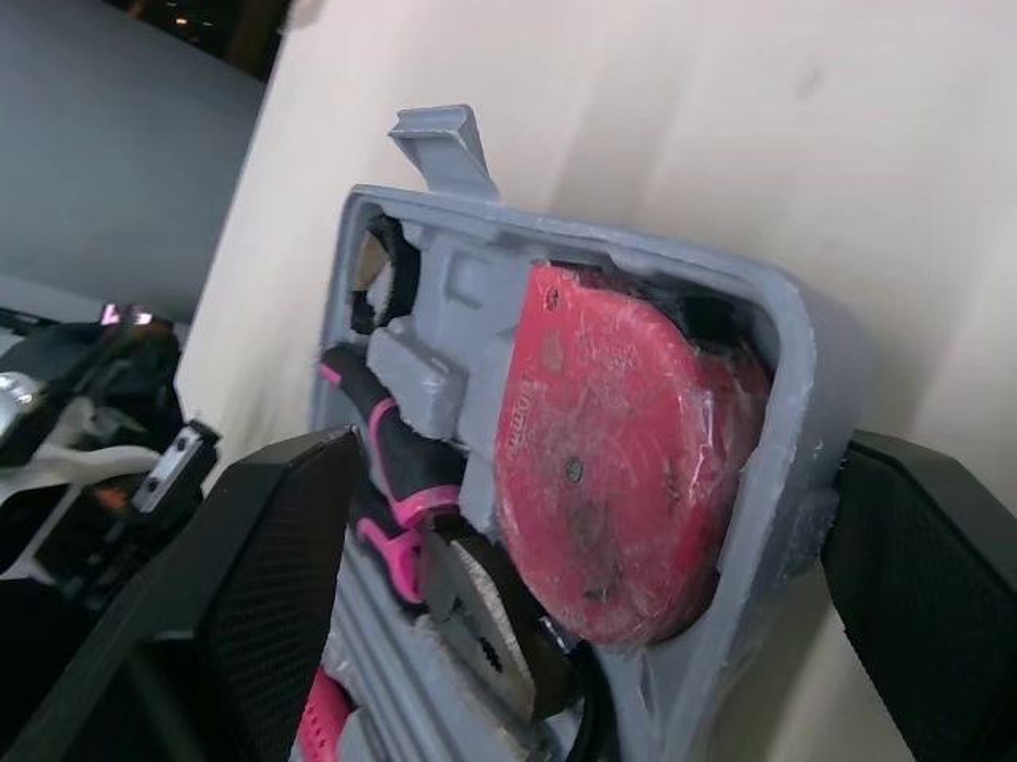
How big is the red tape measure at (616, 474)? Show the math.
Real size: about 5.2 cm
Opposite edges: (580, 636), (655, 308)
Apparent size = sqrt((655 - 580)^2 + (636 - 308)^2) = 336 px
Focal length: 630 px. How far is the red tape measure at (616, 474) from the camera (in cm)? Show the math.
Depth = focal length * real size / apparent size = 630 * 5.2 / 336 = 9.8 cm
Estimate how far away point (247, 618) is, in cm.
6.2
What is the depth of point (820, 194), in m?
0.11
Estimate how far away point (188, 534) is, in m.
0.06
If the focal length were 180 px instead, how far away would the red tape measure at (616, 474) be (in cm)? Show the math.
Depth = focal length * real size / apparent size = 180 * 5.2 / 336 = 2.8 cm
